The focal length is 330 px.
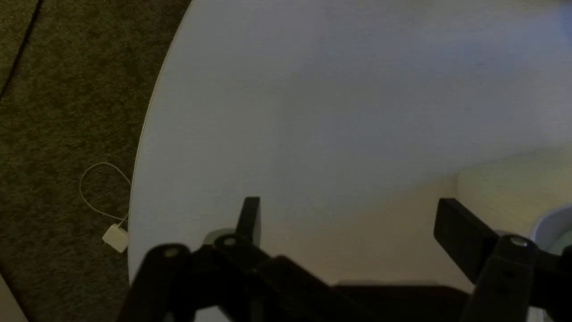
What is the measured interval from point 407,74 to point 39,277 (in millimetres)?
1598

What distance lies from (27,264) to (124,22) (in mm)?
1044

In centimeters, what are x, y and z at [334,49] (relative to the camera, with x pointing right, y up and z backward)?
(5.4, 13.0, -37.7)

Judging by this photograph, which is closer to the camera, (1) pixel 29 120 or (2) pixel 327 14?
(2) pixel 327 14

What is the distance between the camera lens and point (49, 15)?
1144 millimetres

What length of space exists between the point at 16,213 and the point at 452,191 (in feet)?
5.126

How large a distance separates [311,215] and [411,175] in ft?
0.436

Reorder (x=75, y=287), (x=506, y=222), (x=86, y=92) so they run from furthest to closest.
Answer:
1. (x=75, y=287)
2. (x=86, y=92)
3. (x=506, y=222)

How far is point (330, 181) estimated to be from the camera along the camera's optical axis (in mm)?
411

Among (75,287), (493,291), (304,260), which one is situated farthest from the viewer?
(75,287)

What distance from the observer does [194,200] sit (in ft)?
1.439

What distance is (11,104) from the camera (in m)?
1.221

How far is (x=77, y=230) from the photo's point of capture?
50.67 inches

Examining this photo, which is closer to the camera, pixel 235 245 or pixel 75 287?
pixel 235 245

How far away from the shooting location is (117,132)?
3.942 ft

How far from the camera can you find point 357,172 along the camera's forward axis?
404 millimetres

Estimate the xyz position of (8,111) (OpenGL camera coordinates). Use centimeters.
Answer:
(-104.4, 19.4, -122.8)

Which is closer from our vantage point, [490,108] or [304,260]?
[490,108]

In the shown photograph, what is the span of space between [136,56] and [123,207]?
0.561 meters

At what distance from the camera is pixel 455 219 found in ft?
0.466

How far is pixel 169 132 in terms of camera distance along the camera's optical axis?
42.2 cm

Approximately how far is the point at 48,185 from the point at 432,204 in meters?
1.397

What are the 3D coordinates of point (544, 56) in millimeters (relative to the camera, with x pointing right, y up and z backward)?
(278, 115, -356)
